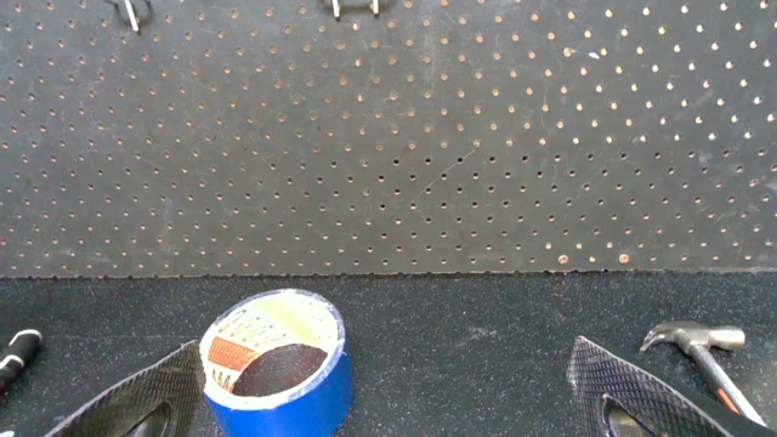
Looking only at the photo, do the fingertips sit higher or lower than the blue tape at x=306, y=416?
Higher
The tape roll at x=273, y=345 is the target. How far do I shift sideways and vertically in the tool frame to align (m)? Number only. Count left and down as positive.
0.086, 0.146
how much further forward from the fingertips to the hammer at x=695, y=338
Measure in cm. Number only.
12.6
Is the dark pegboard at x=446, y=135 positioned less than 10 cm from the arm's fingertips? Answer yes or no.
No
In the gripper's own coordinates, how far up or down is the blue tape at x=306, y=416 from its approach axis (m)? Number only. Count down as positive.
0.122
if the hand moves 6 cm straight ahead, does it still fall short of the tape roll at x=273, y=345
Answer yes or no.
Yes
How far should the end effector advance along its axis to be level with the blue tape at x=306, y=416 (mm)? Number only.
65
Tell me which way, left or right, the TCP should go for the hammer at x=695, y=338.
right
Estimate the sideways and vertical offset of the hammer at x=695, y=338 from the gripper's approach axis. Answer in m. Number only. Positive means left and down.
-0.204, 0.120
